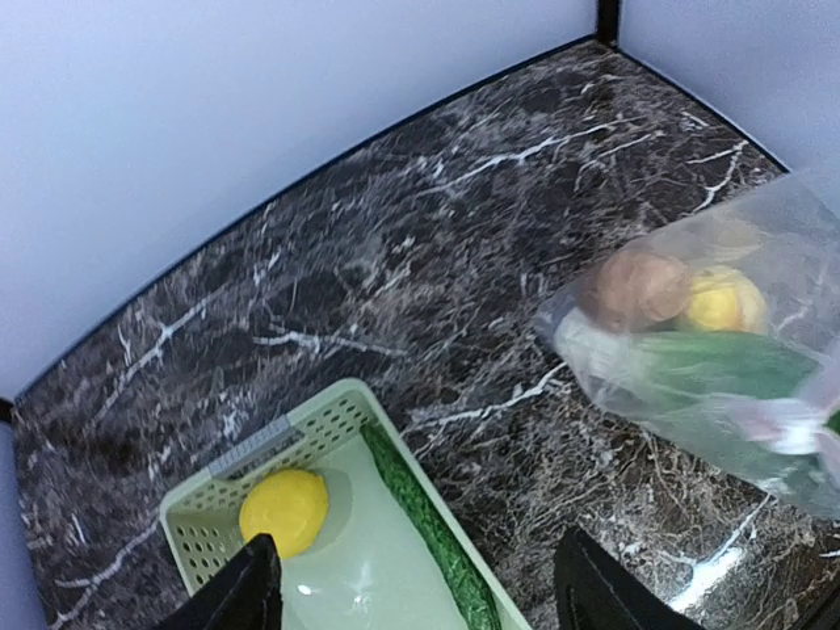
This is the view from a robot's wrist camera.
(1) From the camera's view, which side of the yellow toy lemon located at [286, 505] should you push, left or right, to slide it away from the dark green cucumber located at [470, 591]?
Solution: right
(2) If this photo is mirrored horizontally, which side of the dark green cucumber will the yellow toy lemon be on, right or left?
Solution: right
